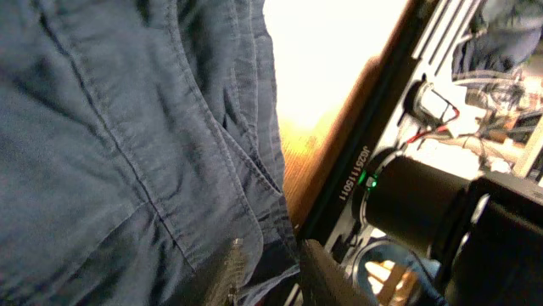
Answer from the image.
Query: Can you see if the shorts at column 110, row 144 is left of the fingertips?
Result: yes
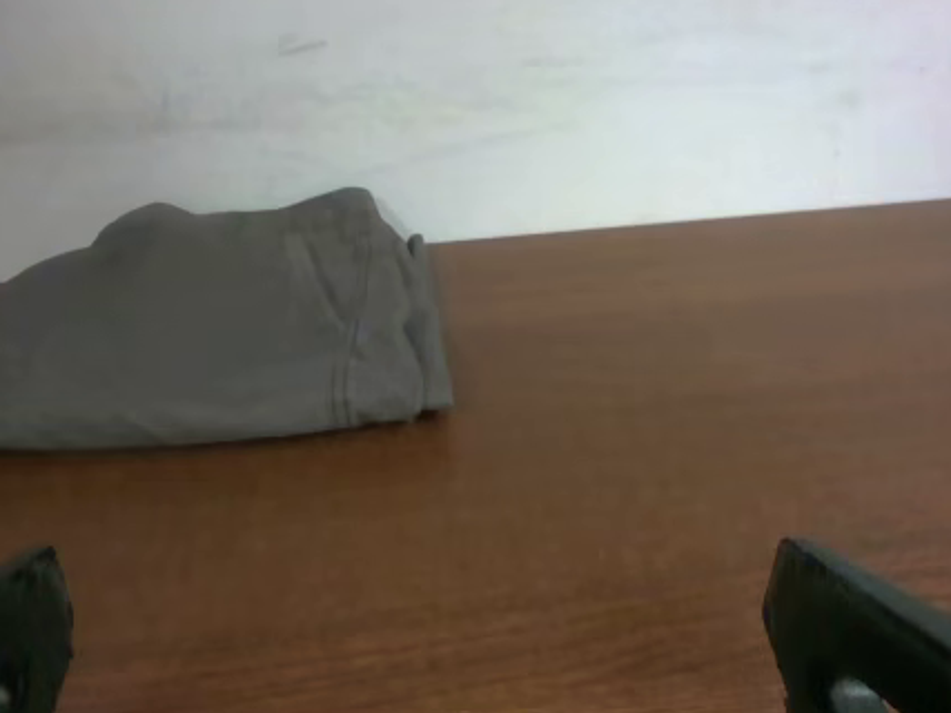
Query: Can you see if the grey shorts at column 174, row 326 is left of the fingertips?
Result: yes
